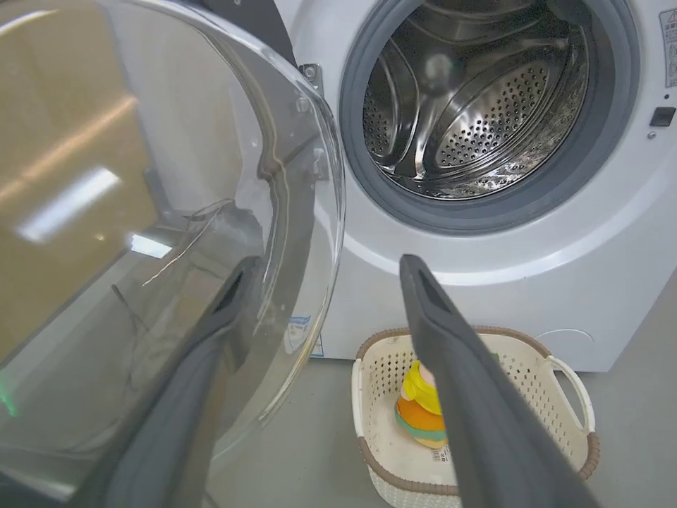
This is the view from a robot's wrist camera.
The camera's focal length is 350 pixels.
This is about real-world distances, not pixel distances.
> The spot at (392,124) and the spot at (400,76): distance?
4.1 inches
> The spot at (304,50) and the spot at (285,461): distance?
23.8 inches
> The spot at (420,123) and the spot at (324,343): distance?
20.7 inches
> Range to the spot at (285,461)?
22.3 inches
> Can you tell how far the spot at (324,343) is from the camera?
25.9 inches
> When you look at this picture and think about how far things are from the camera, which would you say is nearer, the spot at (392,124) or the spot at (600,208)?
the spot at (600,208)
> Camera-to-spot at (304,50) range?
15.1 inches
